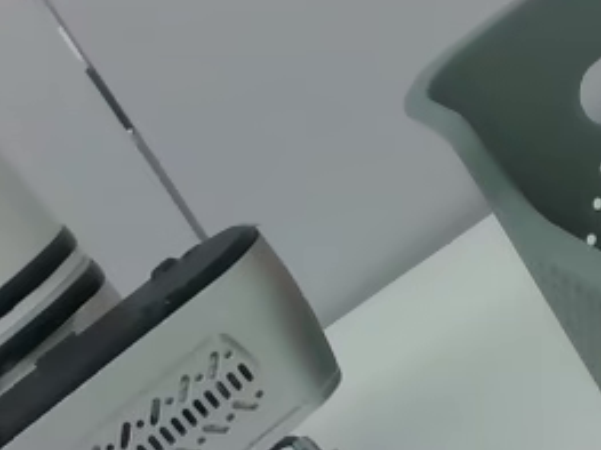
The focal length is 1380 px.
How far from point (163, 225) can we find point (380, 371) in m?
0.156

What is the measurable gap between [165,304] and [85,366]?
2.5 cm

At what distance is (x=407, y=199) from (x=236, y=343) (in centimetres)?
50.2

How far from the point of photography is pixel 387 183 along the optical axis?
0.841 meters

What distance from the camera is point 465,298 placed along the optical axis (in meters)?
0.768

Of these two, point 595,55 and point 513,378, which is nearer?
point 595,55

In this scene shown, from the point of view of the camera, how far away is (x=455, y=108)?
49.9cm

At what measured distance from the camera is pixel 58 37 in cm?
76.2

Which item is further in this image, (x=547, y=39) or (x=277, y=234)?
(x=277, y=234)

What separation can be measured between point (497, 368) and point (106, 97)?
0.267 metres

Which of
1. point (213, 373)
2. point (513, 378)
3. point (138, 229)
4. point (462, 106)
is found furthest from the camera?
point (138, 229)

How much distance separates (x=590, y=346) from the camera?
0.468 meters

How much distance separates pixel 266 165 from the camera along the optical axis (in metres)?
0.815

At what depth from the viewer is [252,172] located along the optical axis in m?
0.814

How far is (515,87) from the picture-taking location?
517 mm

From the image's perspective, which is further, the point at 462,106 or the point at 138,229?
the point at 138,229

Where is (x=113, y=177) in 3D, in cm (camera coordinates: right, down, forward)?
(-10.6, -2.7, 78.7)

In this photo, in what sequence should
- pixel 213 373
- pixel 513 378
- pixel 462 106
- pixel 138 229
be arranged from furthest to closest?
pixel 138 229
pixel 513 378
pixel 462 106
pixel 213 373

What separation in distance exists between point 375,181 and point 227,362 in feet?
1.615

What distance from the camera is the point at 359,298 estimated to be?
85.4cm

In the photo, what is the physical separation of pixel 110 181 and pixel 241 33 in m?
0.112

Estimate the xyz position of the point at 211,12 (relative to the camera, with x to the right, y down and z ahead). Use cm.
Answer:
(-5.0, -12.0, 78.4)

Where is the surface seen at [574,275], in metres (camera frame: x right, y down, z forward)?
(0.082, 0.015, 0.414)
